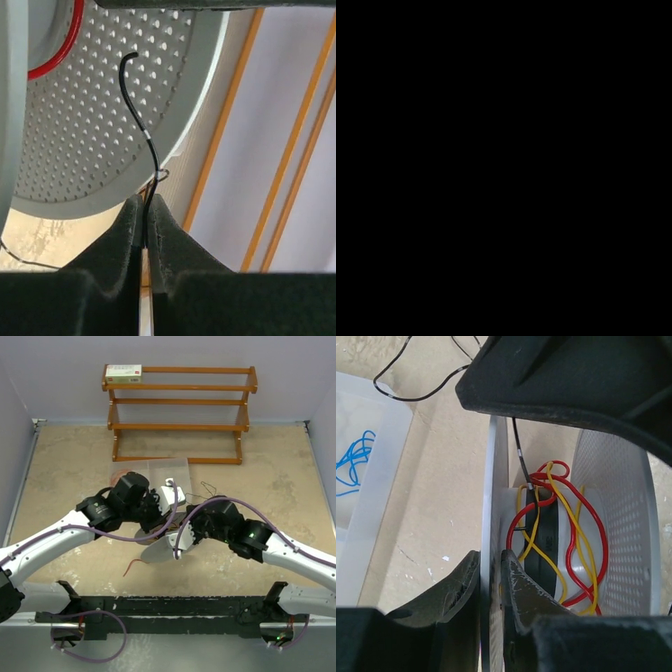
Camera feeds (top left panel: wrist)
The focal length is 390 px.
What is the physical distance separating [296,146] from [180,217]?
0.213 m

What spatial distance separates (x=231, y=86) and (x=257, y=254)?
0.258 metres

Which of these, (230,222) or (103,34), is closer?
(103,34)

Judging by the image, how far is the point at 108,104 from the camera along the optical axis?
4.84 inches

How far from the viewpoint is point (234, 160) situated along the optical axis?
61.6cm

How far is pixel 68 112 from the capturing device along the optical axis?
133 mm

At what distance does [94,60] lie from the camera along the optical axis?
0.122 meters

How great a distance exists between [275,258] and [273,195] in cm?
10.3

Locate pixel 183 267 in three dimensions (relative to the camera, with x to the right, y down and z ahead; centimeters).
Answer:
(0.3, 2.0, 8.0)

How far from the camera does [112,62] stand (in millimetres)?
118

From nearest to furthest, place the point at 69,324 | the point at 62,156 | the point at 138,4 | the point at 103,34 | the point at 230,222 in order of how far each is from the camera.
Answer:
the point at 69,324 < the point at 138,4 < the point at 103,34 < the point at 62,156 < the point at 230,222

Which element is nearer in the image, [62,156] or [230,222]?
[62,156]

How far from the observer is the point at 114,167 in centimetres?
13.0

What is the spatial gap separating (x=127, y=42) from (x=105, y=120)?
26 millimetres

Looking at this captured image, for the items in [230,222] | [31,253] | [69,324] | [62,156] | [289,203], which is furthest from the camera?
[230,222]

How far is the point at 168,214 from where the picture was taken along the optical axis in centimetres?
11.7

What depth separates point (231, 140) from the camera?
0.620 meters

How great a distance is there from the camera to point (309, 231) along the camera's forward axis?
586 mm

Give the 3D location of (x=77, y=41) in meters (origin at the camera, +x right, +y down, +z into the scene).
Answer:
(-0.029, -0.041, 0.123)

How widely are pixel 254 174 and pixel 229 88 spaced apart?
13.8 centimetres

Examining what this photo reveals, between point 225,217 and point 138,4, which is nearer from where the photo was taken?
point 138,4

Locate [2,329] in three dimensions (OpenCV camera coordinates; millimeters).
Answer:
(-13, 13, 31)
